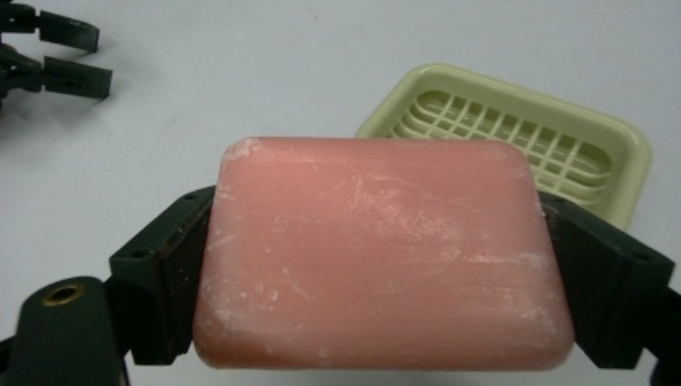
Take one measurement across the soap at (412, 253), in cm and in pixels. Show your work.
Real size: about 7.1 cm
Opposite edges: (207, 252), (554, 255)
Size in the image = sqrt((554 - 207)^2 + (255 - 252)^2) = 347 px
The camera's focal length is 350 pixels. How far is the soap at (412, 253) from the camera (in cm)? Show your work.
Distance from the camera = focal length * real size / size in the image = 350 * 7.1 / 347 = 7.2 cm
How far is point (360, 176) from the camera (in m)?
0.08
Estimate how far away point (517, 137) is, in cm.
19.0
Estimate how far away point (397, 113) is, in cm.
19.2
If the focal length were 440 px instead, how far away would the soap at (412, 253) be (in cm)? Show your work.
Distance from the camera = focal length * real size / size in the image = 440 * 7.1 / 347 = 9.0 cm
